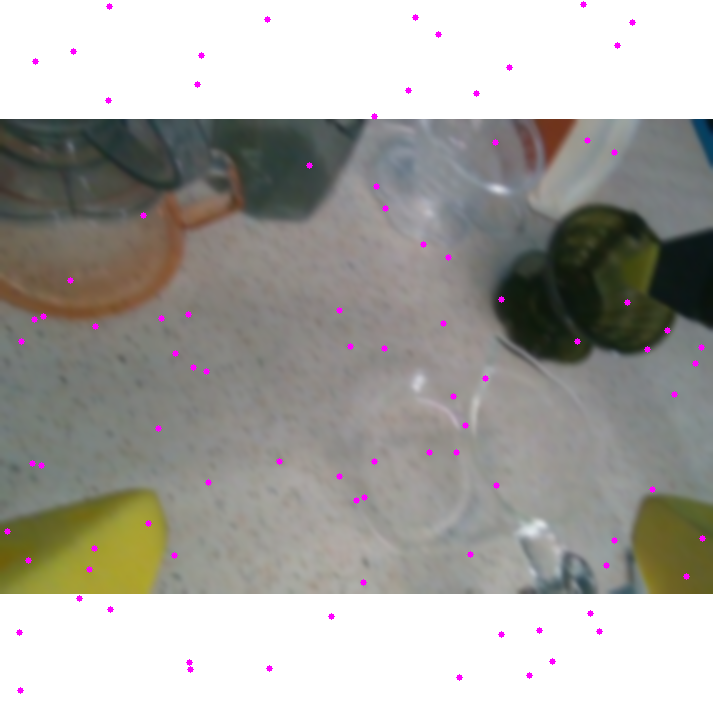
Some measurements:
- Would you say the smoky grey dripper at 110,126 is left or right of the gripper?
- left
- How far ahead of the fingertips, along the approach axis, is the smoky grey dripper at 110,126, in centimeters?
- about 11.3 cm
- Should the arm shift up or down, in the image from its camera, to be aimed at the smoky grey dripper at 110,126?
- up
